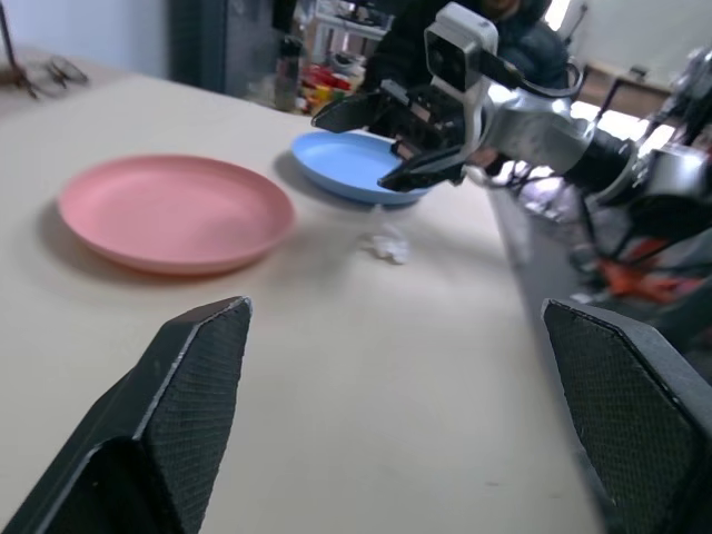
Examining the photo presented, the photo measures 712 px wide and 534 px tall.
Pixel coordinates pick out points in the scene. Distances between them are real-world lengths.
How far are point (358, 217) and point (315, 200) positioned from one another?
2.11 inches

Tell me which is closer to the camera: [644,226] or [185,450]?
[185,450]

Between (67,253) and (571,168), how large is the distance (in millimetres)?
427

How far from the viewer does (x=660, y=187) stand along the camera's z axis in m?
0.368

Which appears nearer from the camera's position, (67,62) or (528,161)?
(528,161)

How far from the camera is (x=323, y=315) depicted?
0.331 meters

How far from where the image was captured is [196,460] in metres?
0.070

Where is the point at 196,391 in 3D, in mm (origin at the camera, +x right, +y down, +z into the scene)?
(-27, 20, 71)

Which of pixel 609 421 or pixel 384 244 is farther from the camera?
pixel 384 244

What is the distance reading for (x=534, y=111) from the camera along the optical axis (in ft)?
1.200

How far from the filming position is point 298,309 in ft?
1.081

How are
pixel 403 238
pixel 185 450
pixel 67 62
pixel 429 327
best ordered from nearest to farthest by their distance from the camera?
pixel 185 450, pixel 429 327, pixel 403 238, pixel 67 62

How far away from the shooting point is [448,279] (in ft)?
1.360

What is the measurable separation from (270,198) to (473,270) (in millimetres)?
215

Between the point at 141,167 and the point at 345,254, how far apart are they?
222 mm

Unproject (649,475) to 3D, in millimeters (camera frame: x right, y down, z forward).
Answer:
(45, 32, 66)

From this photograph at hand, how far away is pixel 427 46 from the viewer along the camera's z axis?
12.58 inches

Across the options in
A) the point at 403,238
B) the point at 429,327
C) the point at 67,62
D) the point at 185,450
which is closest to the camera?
the point at 185,450

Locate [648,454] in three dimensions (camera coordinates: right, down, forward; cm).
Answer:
(4.5, 2.9, 6.6)

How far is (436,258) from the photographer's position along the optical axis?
1.445ft

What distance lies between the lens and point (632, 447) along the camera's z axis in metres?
0.069

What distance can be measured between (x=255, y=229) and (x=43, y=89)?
455 millimetres

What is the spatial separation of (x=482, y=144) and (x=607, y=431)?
0.343 meters
